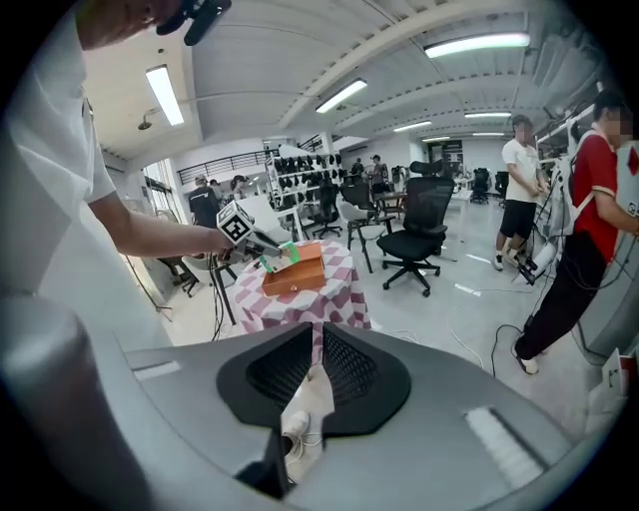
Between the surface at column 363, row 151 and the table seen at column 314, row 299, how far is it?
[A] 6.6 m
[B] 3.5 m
A
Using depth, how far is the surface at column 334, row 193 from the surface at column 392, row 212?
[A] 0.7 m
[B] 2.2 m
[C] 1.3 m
C
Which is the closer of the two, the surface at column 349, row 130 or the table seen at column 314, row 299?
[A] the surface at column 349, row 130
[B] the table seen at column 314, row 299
B
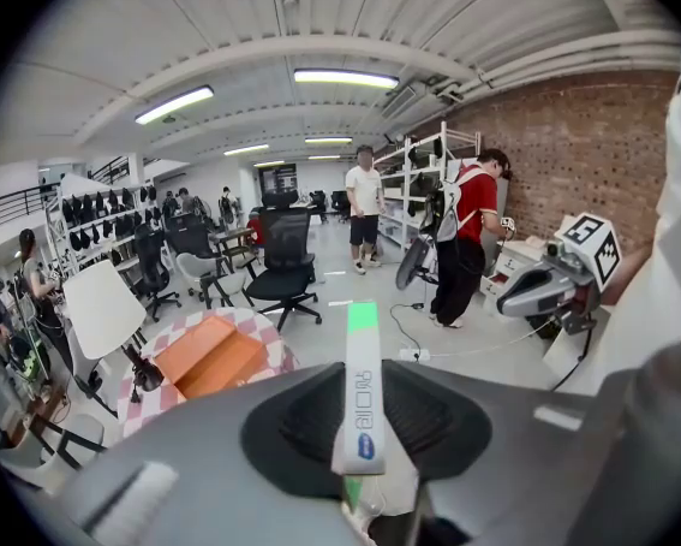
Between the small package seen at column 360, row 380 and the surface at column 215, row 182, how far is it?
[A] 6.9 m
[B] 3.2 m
A
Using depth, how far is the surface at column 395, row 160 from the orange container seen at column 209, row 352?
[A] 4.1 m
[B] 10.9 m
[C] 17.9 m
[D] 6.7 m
A
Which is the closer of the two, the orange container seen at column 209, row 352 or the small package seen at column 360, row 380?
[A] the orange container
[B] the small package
B
